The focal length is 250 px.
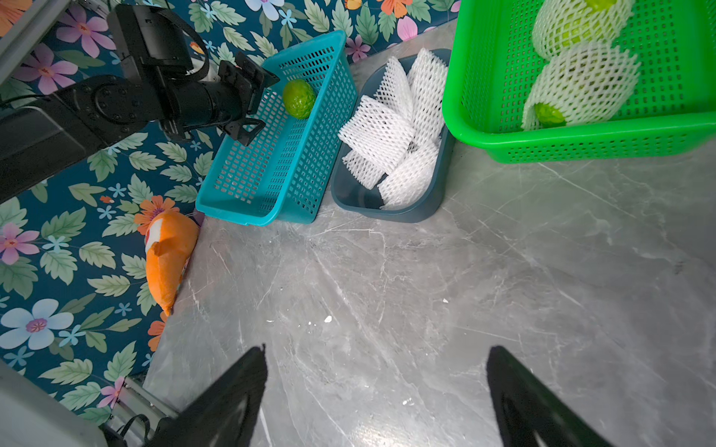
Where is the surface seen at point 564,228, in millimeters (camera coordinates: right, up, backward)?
(208, -11, -269)

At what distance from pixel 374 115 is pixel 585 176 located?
26.6 centimetres

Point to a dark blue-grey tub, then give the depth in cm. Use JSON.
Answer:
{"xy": [387, 213], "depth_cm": 30.9}

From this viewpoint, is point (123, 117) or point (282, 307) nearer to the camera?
point (123, 117)

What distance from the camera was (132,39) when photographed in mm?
280

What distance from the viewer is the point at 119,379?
1.958 feet

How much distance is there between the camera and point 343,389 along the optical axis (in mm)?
331

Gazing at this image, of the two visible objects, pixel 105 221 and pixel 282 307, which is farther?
pixel 105 221

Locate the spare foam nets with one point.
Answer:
(391, 127)

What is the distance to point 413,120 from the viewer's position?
366mm

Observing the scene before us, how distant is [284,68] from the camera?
0.556m

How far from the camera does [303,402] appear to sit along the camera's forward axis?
1.161 feet

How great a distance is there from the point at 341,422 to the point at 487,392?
186mm

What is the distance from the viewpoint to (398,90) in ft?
1.175

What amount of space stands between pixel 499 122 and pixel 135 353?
3.019 ft

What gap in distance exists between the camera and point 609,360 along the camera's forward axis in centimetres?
22.0

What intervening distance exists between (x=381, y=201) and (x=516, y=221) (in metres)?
0.183

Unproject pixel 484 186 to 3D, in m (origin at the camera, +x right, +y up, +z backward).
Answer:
(0.150, 0.038, -0.327)

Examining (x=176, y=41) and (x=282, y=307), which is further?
(x=282, y=307)

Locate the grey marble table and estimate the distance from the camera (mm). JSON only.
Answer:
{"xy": [426, 291], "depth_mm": 319}
